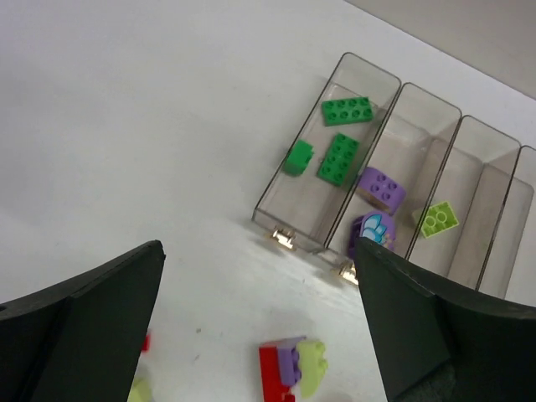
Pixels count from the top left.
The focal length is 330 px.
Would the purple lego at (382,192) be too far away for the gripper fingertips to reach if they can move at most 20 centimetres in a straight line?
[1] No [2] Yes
[2] Yes
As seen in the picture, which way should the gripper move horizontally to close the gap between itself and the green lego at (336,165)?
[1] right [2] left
[1] right
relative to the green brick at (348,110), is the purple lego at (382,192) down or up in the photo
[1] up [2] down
[2] down
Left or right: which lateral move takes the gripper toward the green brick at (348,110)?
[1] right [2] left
[1] right
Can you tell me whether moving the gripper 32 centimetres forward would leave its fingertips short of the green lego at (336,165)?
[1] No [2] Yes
[1] No
